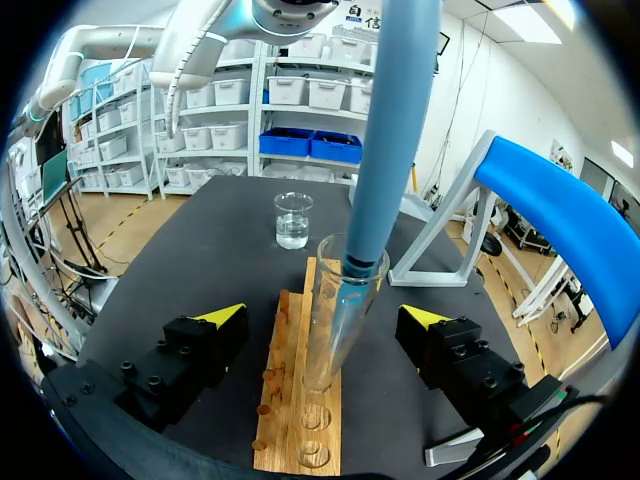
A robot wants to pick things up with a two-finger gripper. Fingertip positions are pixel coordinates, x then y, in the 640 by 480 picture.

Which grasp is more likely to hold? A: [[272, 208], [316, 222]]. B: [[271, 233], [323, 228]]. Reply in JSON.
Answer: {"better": "A", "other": "slips"}

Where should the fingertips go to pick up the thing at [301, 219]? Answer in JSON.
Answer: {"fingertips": [[268, 214], [317, 216]]}

